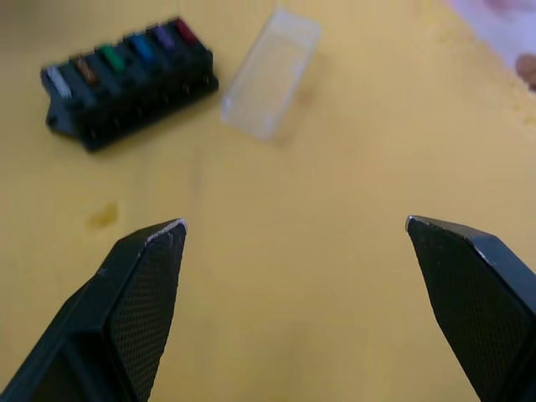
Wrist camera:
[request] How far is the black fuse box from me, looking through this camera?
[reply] About 7.1 in.
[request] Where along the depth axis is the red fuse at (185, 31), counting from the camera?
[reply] Around 7.8 in.
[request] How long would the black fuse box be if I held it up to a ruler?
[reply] I'd put the black fuse box at 4.1 in.
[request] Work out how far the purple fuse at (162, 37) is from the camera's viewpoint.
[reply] I'd say 7.5 in.
